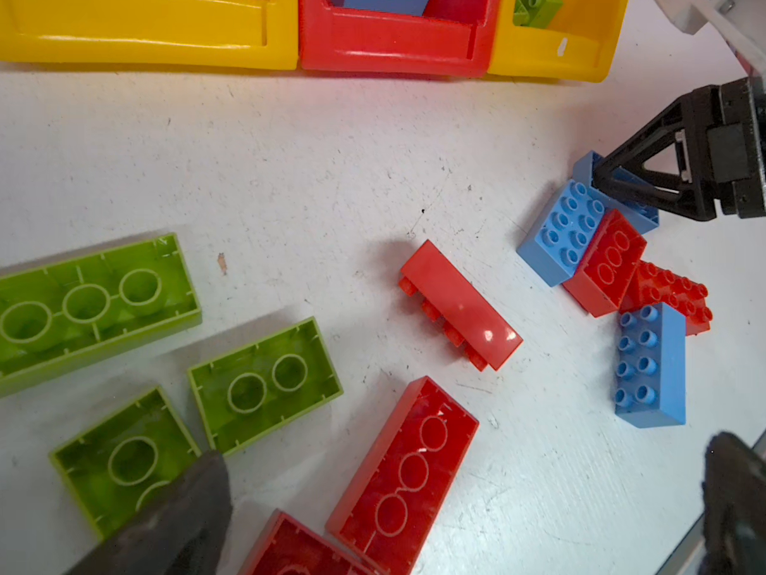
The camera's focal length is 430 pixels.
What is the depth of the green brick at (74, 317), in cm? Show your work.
True size ≈ 3.4 cm
Edge pixels: (60, 262), (86, 364)
Apparent size = √((86 − 60)² + (364 − 262)²) = 105 px
Distance = focal length × true size / apparent size = 430 × 3.4 / 105 = 13.9 cm
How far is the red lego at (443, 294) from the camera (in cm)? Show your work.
True size ≈ 6.3 cm
Edge pixels: (410, 259), (506, 360)
Apparent size = √((506 − 410)² + (360 − 259)²) = 139 px
Distance = focal length × true size / apparent size = 430 × 6.3 / 139 = 19.5 cm
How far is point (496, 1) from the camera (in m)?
0.26
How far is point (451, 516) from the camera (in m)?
0.19
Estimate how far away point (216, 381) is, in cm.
15.7
